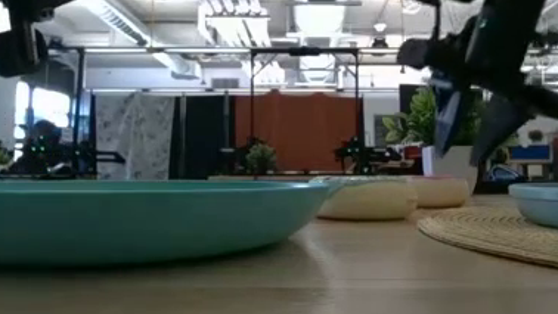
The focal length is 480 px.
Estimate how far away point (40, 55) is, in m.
0.47
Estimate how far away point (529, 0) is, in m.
0.46
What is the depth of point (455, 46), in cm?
50.1
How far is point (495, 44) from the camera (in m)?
0.46
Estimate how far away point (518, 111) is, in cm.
47.8
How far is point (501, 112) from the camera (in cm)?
49.7
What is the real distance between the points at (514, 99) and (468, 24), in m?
0.09
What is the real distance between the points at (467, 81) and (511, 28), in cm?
6.5
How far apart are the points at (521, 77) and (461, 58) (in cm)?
7.6
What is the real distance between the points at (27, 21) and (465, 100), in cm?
40.0
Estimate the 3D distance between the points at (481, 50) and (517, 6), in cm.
5.2
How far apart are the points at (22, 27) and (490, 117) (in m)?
0.46
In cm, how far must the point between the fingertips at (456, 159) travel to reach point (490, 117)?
6.0
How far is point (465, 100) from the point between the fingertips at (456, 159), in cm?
7.4
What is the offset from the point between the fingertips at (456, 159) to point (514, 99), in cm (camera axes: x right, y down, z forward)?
5.9, -6.2, 0.0
